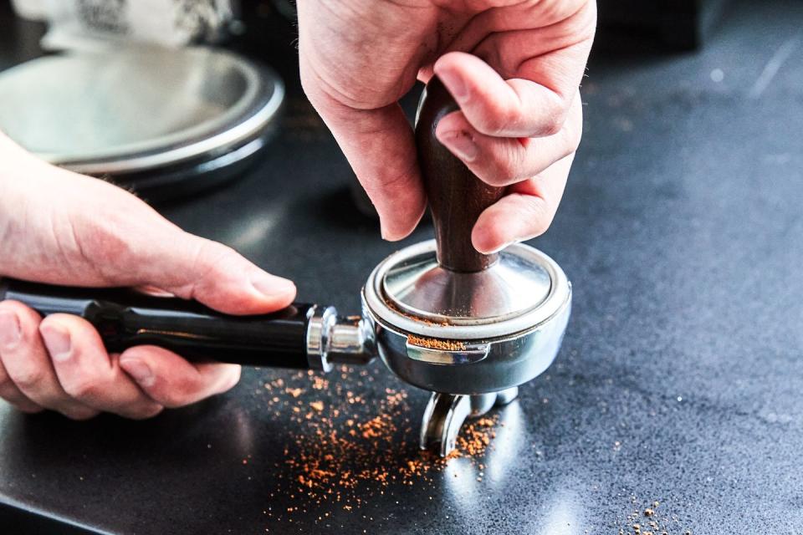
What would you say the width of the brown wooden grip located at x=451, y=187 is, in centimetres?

2.6 centimetres.

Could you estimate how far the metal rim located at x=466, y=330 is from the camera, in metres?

0.430 metres.

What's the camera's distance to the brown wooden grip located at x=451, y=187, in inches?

17.3 inches.

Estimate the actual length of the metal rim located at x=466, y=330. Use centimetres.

7.0 centimetres.

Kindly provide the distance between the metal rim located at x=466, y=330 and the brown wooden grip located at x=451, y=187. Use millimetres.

49 millimetres.

